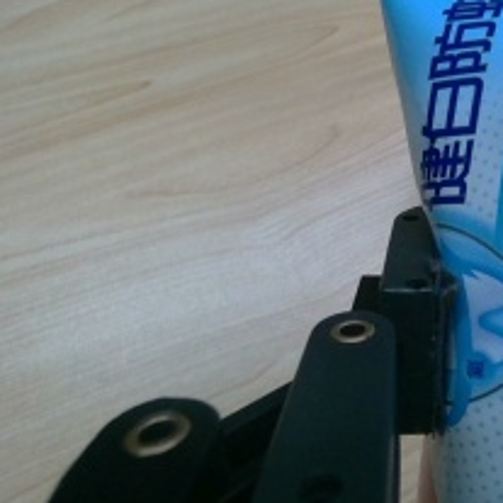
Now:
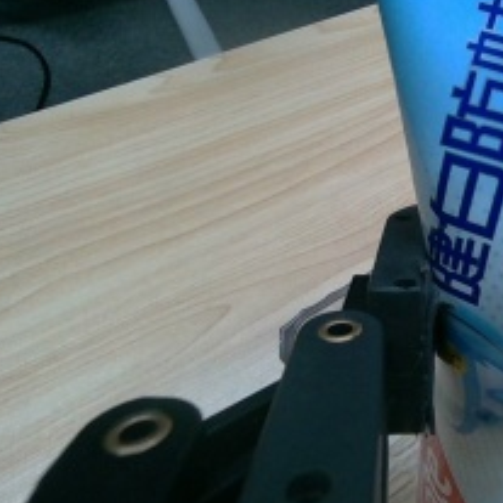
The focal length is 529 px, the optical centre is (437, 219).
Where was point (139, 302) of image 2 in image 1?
[263, 12]
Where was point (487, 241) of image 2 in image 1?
moved
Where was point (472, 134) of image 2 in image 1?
moved
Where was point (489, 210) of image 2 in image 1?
moved
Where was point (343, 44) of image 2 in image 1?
out of view
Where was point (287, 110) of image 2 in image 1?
out of view
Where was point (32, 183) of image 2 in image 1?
out of view
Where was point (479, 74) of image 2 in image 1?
moved
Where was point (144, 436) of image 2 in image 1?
on the gripper
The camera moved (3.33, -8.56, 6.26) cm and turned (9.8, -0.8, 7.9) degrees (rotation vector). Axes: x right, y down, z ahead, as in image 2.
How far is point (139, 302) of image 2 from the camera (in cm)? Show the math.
Same point in image 1: (263, 12)
Lens distortion: small
Corrected for the turn = (263, 12) rotated by (-9.8, 0.8, -7.9) degrees = (260, 135)
Disparity in y = 135 − 302 = -167 px
Pixels from centre = 135 − 219 = -84 px
Depth = (focal length × move down − pixels from centre × move ahead) / disparity = (529 × (-8.56) − (-84) × 6.26) / (-167) = (-4528.24 − (-525.84)) / (-167) = -4002.4 / (-167) = 24.0 cm
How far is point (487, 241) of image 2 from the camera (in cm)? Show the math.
Same point in image 1: it moved, so can't triangulate
Depth ≈ 8.2 cm
